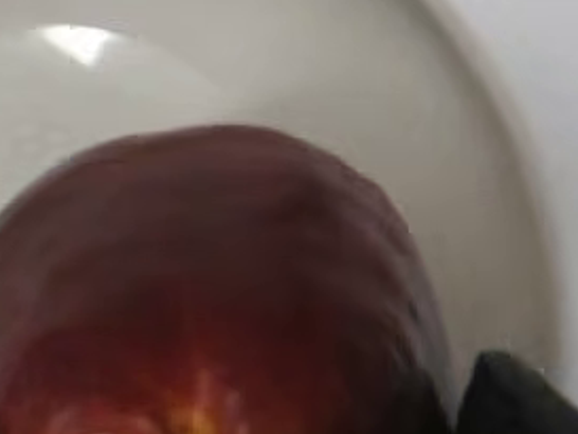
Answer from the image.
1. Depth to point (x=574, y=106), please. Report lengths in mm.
230 mm
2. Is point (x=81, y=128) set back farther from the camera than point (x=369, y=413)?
yes
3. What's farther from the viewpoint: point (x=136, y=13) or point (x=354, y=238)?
point (x=136, y=13)
